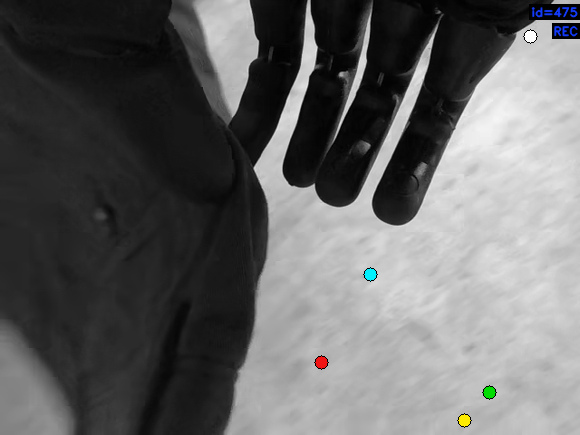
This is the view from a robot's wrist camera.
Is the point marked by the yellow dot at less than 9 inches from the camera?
no
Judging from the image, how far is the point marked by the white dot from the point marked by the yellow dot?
about 31.4 inches
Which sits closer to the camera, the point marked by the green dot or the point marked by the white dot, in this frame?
the point marked by the green dot
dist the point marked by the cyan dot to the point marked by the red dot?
about 6.2 inches
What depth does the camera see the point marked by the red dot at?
about 21.1 inches
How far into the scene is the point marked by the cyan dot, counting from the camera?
about 23.0 inches
